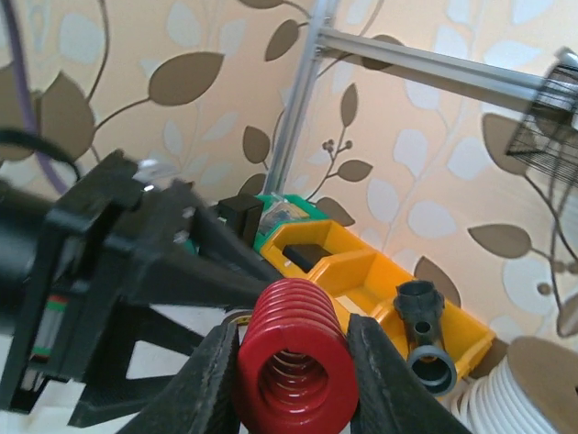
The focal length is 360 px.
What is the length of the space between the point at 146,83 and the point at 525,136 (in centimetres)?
57.4

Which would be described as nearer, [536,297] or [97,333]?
[97,333]

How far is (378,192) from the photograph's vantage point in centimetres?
66.4

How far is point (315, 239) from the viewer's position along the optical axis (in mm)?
715

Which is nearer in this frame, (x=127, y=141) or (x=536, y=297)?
(x=536, y=297)

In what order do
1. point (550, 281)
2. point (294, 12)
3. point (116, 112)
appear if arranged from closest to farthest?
point (550, 281)
point (116, 112)
point (294, 12)

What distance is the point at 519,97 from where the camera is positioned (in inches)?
19.22

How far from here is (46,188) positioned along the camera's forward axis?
21.95 inches

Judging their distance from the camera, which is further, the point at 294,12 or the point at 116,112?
the point at 294,12

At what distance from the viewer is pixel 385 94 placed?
0.64 metres

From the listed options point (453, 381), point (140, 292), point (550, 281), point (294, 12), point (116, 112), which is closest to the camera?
point (140, 292)

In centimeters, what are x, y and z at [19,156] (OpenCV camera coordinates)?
(-39.7, -8.9, 51.4)

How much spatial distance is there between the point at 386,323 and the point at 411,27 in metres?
0.48

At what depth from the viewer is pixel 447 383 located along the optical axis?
16.57 inches

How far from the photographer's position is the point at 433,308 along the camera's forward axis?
0.47 meters

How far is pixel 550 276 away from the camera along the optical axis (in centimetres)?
48.0

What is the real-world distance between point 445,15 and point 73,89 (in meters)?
0.58

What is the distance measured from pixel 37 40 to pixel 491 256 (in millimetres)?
705

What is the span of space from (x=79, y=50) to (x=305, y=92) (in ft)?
1.39

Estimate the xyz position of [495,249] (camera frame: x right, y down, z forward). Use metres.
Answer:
(0.305, 0.047, 0.525)

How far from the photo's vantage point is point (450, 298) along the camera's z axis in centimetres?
58.1

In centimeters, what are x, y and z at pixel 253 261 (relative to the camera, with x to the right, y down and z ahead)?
(-1.7, 2.2, 17.1)

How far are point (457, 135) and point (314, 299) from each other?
539 mm
